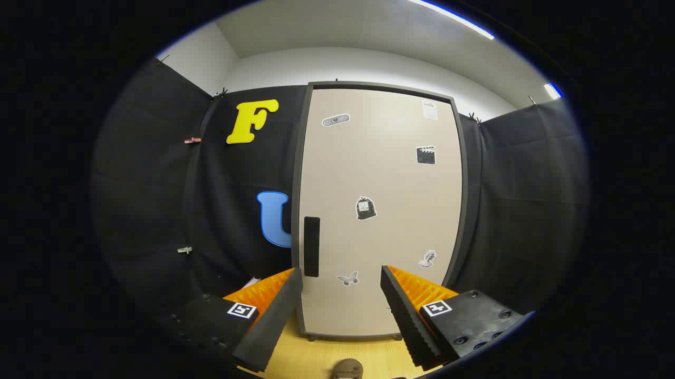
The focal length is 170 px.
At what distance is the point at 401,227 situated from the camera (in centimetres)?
34.2

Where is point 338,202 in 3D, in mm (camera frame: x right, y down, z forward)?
(-6, 14, 354)

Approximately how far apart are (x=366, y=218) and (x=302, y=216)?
13.4cm

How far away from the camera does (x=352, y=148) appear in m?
0.348

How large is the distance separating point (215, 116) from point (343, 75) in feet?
2.730

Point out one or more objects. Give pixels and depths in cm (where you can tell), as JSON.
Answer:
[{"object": "light wooden floor", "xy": [337, 350]}, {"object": "shoe cabinet", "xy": [379, 210], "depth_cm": 34.7}, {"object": "dark vertical handle", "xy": [311, 246], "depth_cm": 35.9}]

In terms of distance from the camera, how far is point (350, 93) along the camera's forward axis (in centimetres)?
33.9

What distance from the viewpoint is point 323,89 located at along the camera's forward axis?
34.4 centimetres

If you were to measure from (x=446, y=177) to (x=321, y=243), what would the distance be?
1.043 ft

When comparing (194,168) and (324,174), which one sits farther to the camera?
(194,168)

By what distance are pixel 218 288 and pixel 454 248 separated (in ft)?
3.880

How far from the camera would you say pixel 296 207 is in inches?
14.19

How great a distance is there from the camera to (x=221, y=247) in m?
0.729

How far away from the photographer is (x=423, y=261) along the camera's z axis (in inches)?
13.29

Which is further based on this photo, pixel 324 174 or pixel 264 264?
pixel 264 264

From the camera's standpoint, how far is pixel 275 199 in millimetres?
784

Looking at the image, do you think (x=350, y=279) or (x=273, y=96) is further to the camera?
(x=273, y=96)

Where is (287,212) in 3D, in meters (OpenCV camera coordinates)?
(-0.254, 0.086, 0.780)
